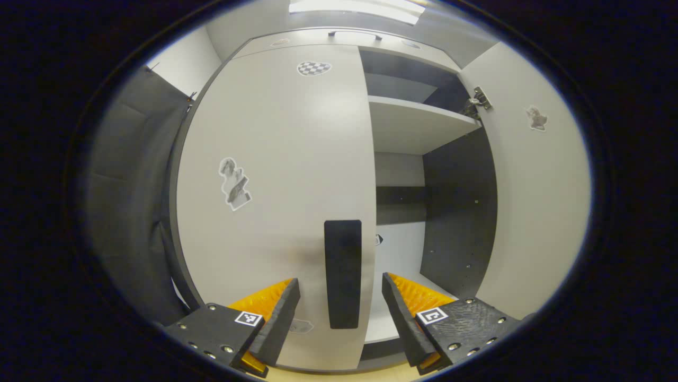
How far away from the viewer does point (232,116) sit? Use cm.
17.0 cm
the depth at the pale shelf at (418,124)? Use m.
0.277 m
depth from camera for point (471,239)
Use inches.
10.6 in
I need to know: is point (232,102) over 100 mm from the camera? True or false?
true
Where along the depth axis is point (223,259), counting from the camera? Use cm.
15.8 cm
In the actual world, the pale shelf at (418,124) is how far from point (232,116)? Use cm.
31.5 cm
